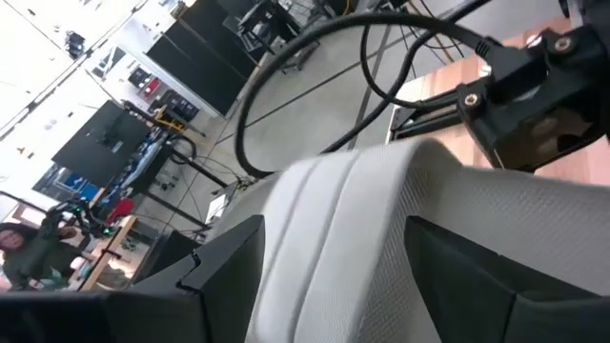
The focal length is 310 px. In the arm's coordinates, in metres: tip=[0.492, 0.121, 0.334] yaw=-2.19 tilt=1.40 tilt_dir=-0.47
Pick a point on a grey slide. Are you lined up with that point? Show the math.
Grey slide: pixel (353, 238)
Spot straight below the gripper: (347, 238)
Error right in the picture: about 0.002 m
Error up in the picture: about -0.001 m
Picture right, in the arm's axes = (cos(yaw), sin(yaw)) = (cos(-2.19), sin(-2.19)) = (-0.580, -0.814)
Picture up, in the arm's axes = (-sin(yaw), cos(yaw)) = (0.814, -0.580)
Move = error right * picture right + error up * picture up = 0.002 * (-0.580, -0.814) + (-0.001) * (0.814, -0.580) = (-0.002, -0.001) m
Goal = tip + move = (0.492, 0.121) + (-0.002, -0.001) = (0.490, 0.120) m
Length of the move = sqrt((-0.002)^2 + (-0.001)^2) = 0.002 m
Lined up (within 0.02 m)? 0.002 < 0.02, so yes
